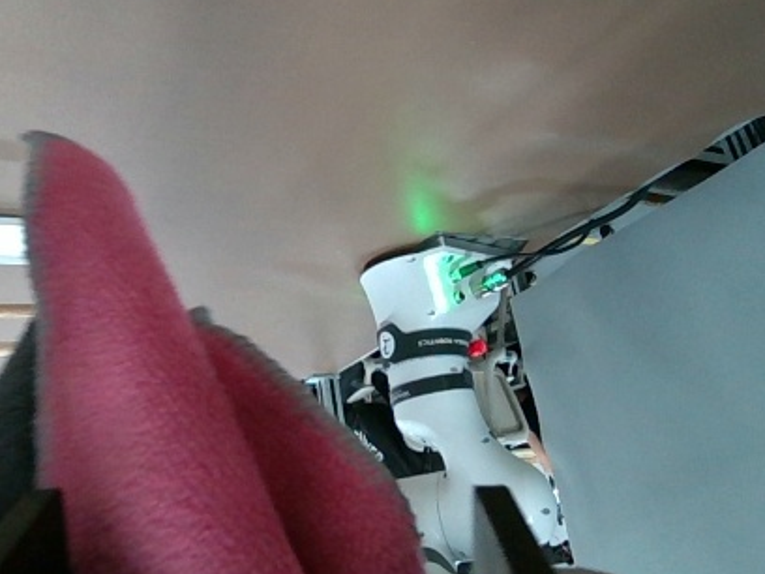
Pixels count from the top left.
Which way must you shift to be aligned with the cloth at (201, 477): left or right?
Left
